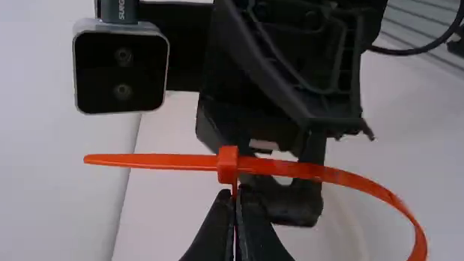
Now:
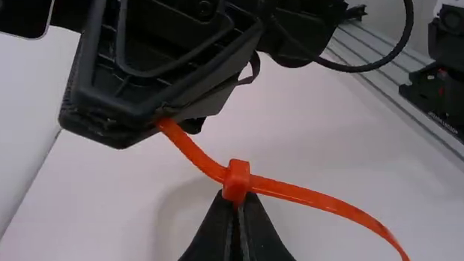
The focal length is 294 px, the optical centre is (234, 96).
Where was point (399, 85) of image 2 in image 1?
[447, 43]
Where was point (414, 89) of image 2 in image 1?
[462, 43]
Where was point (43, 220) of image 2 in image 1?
[142, 237]
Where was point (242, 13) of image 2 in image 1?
moved
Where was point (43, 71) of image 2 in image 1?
hidden
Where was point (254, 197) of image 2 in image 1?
on the gripper
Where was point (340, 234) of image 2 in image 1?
[418, 201]
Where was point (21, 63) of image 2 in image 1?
hidden
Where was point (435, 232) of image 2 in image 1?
out of view
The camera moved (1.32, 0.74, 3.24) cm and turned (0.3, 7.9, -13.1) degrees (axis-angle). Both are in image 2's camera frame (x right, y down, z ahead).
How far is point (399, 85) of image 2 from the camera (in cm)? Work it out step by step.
In image 1: (447, 43)
Lens distortion: small
Corrected for the turn = (447, 43) rotated by (-0.3, -7.9, 13.1) degrees = (396, 90)
Disparity in y = 90 - 85 = 5 px, too small to triangulate
Estimated depth: about 49.8 cm
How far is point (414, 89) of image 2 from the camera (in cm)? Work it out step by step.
In image 1: (462, 43)
Lens distortion: small
Corrected for the turn = (462, 43) rotated by (-0.3, -7.9, 13.1) degrees = (408, 93)
Disparity in x = 408 - 414 = -6 px, too small to triangulate
Estimated depth: about 47.6 cm
